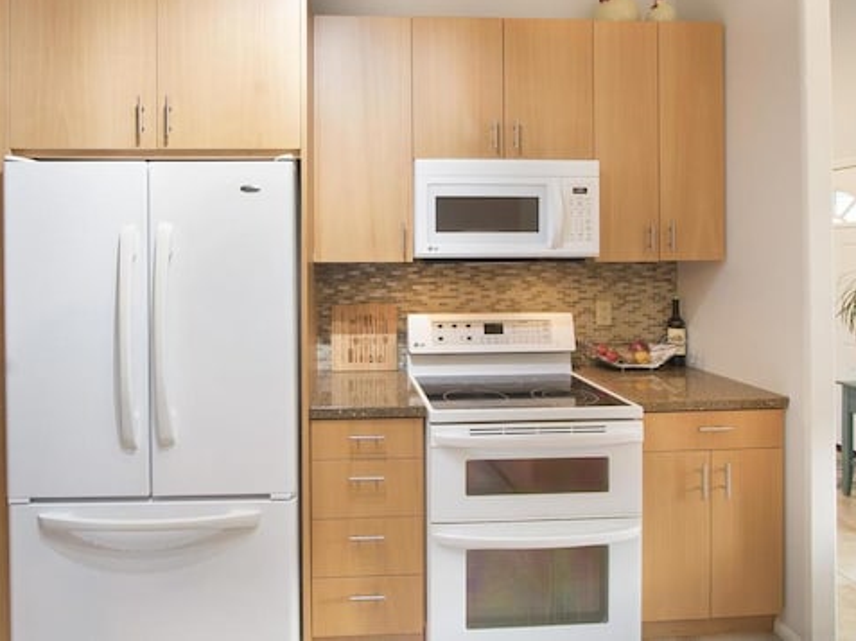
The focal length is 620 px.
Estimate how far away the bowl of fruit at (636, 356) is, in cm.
259.8
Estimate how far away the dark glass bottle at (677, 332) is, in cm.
269.9
